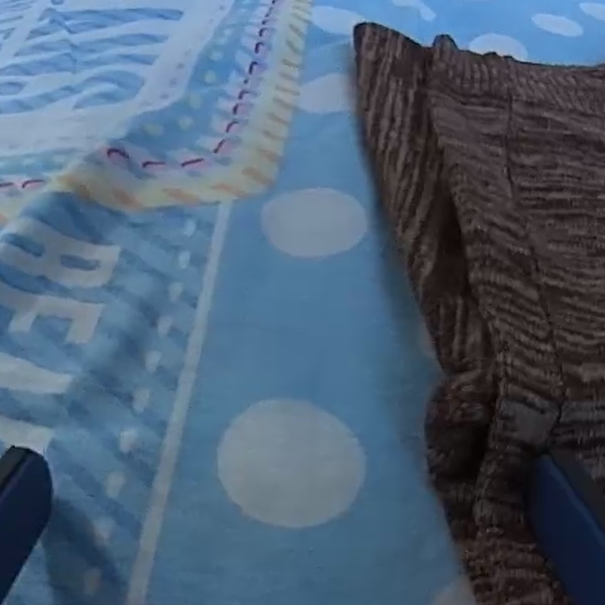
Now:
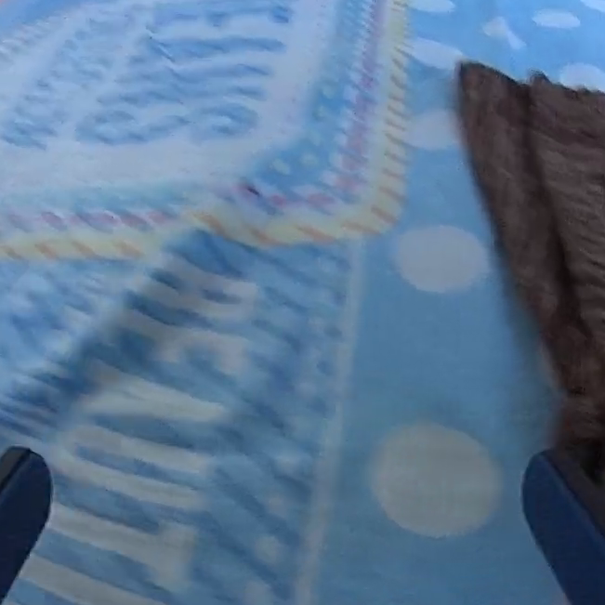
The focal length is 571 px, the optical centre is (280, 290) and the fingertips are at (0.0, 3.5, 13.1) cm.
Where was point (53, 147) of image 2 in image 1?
out of view
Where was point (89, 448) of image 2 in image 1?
out of view
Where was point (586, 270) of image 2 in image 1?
[478, 229]
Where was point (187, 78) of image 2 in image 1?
[81, 47]
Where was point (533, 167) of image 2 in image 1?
[423, 126]
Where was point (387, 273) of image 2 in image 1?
[253, 237]
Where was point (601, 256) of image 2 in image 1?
[496, 215]
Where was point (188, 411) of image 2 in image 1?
[32, 381]
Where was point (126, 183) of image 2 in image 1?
[5, 151]
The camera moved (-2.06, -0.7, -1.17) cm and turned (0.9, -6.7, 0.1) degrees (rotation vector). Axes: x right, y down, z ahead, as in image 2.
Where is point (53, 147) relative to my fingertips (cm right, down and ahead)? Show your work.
In image 1: out of view, so can't triangulate
Depth by eye ≈ 25.1 cm
Right of the camera ≈ -10.8 cm
Down from the camera ≈ -6.8 cm
From the fingertips = (right, down, depth) − fingertips = (-10.8, -6.8, 25.1) − (0.0, 3.5, 13.1) = (-10.8, -10.3, 12.0) cm
Between the fingers? no
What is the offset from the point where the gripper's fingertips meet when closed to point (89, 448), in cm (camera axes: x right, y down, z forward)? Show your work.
In image 1: out of view, so can't triangulate
Depth by eye ≈ 14.0 cm
Right of the camera ≈ -5.0 cm
Down from the camera ≈ 4.1 cm
From the fingertips = (right, down, depth) − fingertips = (-5.0, 4.1, 14.0) − (0.0, 3.5, 13.1) = (-5.0, 0.6, 0.9) cm
Between the fingers? maybe
